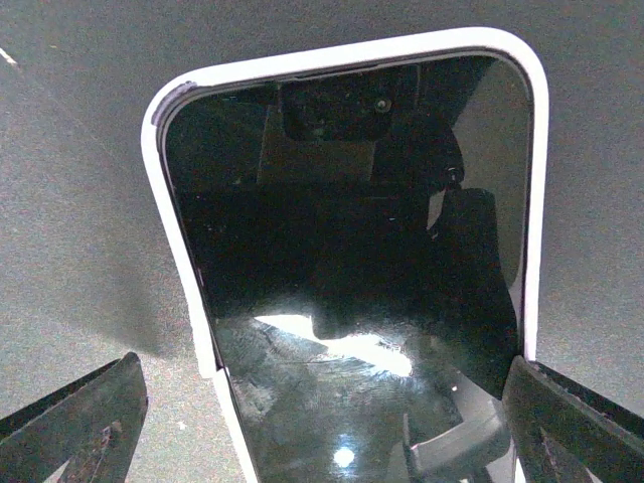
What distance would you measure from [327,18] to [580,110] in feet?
0.18

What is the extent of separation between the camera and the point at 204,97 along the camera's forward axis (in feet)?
0.26

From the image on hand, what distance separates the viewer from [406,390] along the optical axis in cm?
10.2

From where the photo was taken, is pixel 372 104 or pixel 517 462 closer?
pixel 372 104

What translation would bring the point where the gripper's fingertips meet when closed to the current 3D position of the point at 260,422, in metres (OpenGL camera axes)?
(-0.017, -0.013, -0.007)

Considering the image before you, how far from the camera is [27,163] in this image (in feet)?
0.28

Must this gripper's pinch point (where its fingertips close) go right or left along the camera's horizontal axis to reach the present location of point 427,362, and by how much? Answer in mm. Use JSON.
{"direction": "right", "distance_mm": 26}

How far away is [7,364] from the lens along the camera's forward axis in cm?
10.5

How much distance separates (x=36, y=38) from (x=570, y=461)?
13.4cm

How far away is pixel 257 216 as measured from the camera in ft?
0.28

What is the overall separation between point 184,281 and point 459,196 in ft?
0.21

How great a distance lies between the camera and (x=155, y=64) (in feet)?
0.26

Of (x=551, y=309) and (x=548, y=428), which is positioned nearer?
(x=548, y=428)

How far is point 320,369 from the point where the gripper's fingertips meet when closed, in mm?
4

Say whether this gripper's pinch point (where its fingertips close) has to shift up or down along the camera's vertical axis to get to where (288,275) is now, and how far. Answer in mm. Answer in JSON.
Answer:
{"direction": "up", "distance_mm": 26}

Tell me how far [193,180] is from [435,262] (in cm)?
5.7

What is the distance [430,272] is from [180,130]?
0.06m

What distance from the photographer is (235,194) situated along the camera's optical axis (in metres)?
0.09

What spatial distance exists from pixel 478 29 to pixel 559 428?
0.256 feet

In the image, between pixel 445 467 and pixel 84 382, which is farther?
pixel 445 467

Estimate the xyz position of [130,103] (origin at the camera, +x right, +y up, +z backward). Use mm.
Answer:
(-40, 29, -81)

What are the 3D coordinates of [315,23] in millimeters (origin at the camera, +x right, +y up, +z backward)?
(-1, 43, -76)

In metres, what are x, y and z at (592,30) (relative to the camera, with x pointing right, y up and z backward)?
(0.053, 0.042, -0.078)

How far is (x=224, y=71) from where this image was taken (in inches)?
3.09

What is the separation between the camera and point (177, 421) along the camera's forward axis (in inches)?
4.48
